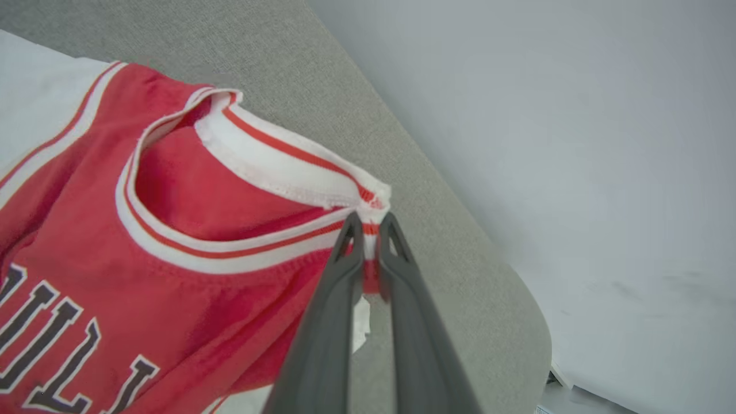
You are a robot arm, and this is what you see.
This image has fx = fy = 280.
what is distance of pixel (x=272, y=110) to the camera Estimated at 22.6 cm.
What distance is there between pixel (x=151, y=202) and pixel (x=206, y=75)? About 10.3 cm apart.
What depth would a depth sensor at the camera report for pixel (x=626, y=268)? 40.5 cm.
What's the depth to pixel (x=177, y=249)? Close to 15.2 cm.
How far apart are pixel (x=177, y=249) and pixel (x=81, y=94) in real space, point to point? About 12.5 cm apart.
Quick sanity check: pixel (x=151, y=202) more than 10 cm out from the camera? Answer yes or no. yes
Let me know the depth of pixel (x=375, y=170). I'd estimate 26.8 cm.
